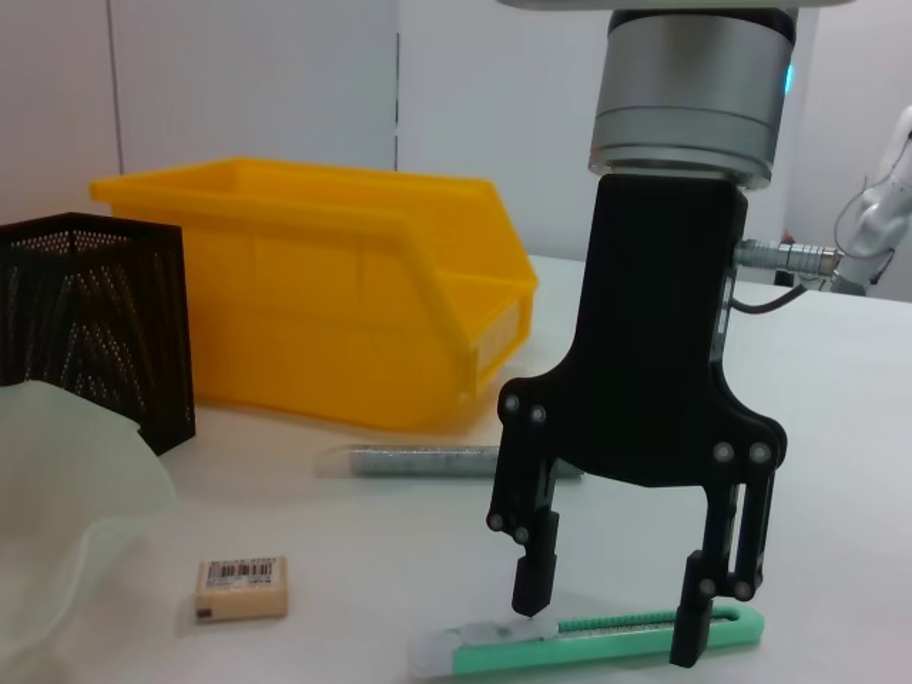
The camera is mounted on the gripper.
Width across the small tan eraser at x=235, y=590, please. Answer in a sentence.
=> The true width of the small tan eraser at x=235, y=590 is 0.8 inches.
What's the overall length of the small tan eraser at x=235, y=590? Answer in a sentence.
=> End to end, the small tan eraser at x=235, y=590 spans about 1.2 inches.
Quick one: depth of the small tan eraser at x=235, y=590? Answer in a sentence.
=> The distance between the lens and the small tan eraser at x=235, y=590 is 12.2 inches.
